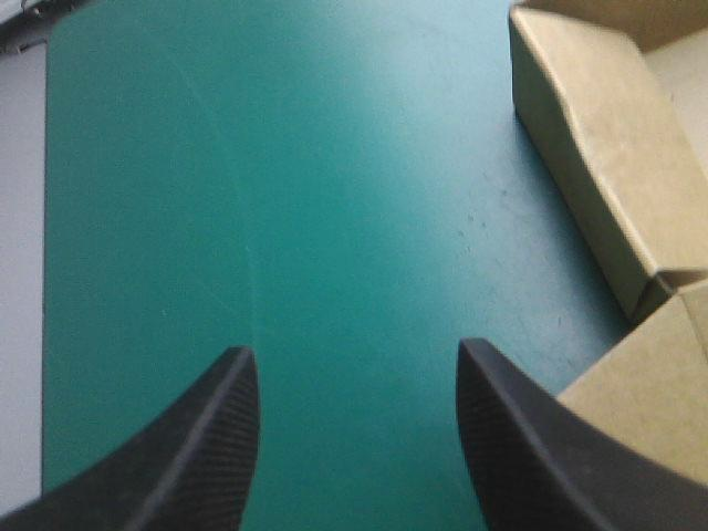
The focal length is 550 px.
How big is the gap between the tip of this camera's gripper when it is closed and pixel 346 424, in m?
0.255

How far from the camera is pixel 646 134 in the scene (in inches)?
12.76

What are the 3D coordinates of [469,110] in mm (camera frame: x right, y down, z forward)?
(92, -99, 422)

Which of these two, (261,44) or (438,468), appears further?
(261,44)

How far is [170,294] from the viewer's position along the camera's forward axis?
442 mm

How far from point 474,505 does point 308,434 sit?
11.2cm

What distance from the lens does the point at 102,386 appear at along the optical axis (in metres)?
0.430

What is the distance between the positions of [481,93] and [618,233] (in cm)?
18.0

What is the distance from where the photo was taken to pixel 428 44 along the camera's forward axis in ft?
1.505

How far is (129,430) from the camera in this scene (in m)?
0.407

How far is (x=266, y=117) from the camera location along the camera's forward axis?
484mm

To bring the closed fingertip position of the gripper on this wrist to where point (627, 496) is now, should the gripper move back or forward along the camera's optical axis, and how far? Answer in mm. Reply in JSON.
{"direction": "back", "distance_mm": 57}

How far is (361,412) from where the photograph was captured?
358 mm

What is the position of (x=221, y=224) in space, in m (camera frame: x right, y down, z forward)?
(-0.106, -0.012, 0.454)

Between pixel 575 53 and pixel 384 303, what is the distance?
0.197 meters

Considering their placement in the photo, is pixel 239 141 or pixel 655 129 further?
pixel 239 141

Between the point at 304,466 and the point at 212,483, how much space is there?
29.0cm

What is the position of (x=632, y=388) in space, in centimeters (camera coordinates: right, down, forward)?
(13.1, 7.0, 25.6)

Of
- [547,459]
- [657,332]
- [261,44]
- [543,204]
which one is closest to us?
[547,459]

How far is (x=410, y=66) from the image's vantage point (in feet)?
1.495

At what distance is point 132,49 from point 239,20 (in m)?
0.125

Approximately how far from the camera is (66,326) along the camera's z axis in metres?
0.463

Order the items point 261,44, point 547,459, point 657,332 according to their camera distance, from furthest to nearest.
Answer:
point 261,44
point 657,332
point 547,459

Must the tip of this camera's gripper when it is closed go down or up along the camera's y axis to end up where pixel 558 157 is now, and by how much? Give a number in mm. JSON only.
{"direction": "up", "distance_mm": 82}

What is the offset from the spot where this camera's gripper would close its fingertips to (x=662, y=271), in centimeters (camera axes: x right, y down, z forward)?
(15.0, -1.5, 14.8)

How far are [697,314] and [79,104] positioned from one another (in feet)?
1.860
